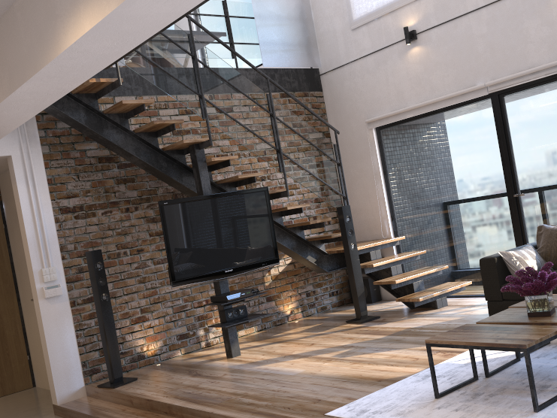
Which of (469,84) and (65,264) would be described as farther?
(469,84)

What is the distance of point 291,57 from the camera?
8.04m

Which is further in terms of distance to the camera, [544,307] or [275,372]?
[275,372]

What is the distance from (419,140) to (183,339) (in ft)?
11.0

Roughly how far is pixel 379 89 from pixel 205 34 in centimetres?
206

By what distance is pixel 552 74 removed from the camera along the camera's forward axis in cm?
618

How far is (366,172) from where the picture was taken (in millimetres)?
8006

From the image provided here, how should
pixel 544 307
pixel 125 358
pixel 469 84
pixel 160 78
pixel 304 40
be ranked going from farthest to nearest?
1. pixel 304 40
2. pixel 469 84
3. pixel 125 358
4. pixel 160 78
5. pixel 544 307

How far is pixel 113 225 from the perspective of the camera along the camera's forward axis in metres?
6.39

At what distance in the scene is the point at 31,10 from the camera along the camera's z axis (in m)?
3.63

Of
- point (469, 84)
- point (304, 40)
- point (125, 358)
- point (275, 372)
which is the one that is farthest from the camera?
point (304, 40)

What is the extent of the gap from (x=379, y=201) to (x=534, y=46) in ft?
8.08

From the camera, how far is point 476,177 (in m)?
6.95

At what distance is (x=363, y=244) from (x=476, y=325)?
11.4ft

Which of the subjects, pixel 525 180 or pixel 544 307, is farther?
pixel 525 180

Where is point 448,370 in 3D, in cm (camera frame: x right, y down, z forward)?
(113, 107, 441)

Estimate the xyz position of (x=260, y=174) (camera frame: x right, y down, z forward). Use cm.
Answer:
(-17, -33, 645)

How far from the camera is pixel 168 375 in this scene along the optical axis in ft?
19.1

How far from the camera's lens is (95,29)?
10.3 feet

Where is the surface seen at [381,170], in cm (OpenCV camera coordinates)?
(121, -45, 786)

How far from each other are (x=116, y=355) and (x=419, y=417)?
10.3ft

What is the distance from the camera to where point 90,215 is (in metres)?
6.26

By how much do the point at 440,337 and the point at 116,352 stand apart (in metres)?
3.13
